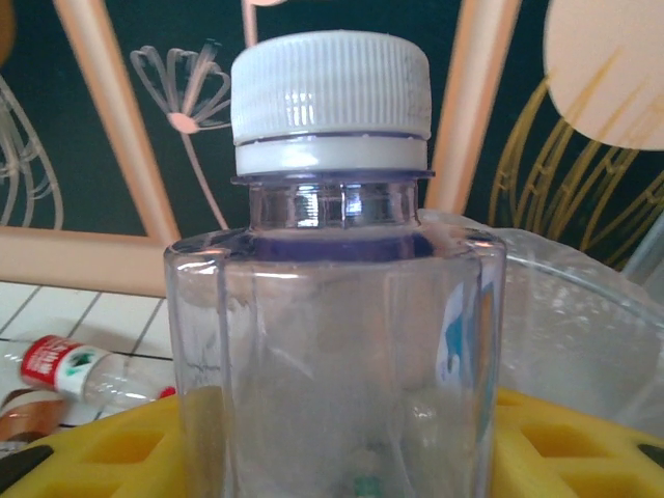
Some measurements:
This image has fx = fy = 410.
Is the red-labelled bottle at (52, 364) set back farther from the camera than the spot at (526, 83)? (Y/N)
Y
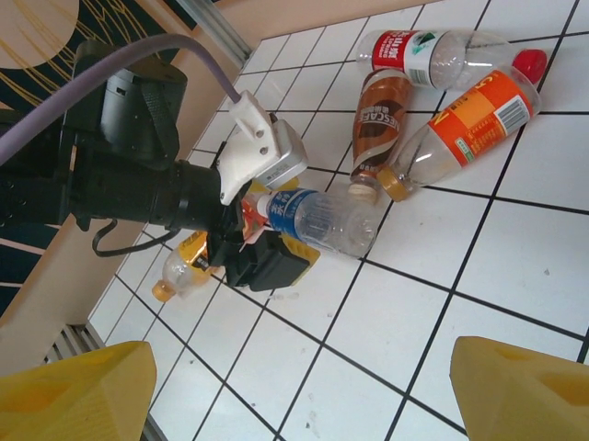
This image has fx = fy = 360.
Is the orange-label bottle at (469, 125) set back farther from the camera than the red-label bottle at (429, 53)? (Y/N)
N
